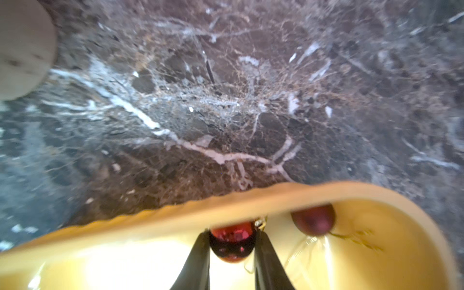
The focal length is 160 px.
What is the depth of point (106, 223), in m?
0.113
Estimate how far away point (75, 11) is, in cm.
11.3
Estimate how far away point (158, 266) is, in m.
0.113
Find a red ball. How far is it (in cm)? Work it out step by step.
Pixel: (315, 220)
Endpoints: (296, 226), (335, 217)
Span in the image = √((335 − 296)² + (226 − 217)²) = 40 px
True span ≈ 2.5 cm
Depth = focal length × true span ÷ span in the image = 160 × 2.5 ÷ 40 = 10.0 cm
